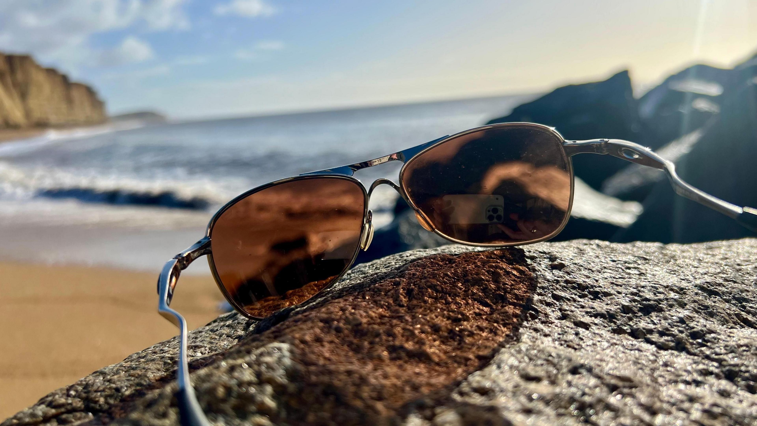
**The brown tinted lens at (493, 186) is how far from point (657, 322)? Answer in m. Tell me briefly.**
Roughly 0.069 meters.

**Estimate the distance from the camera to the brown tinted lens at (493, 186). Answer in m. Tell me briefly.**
I'd estimate 0.188 meters.

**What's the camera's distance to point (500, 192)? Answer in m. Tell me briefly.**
Roughly 0.188 meters from the viewpoint.

